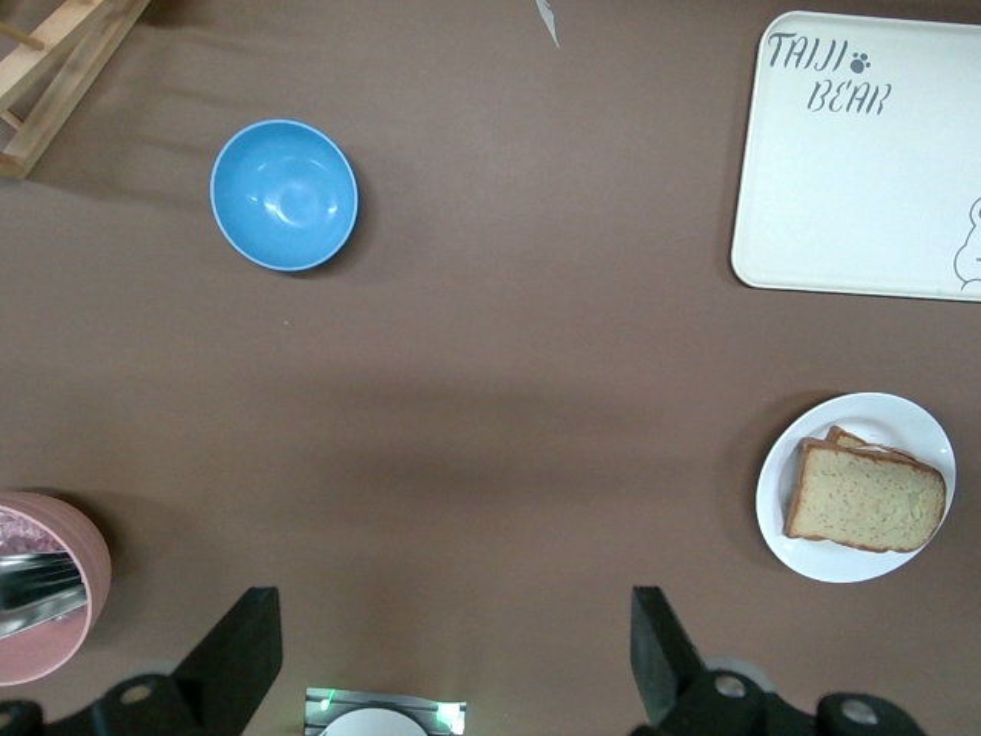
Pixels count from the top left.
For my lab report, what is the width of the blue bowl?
Approximately 13.3 cm
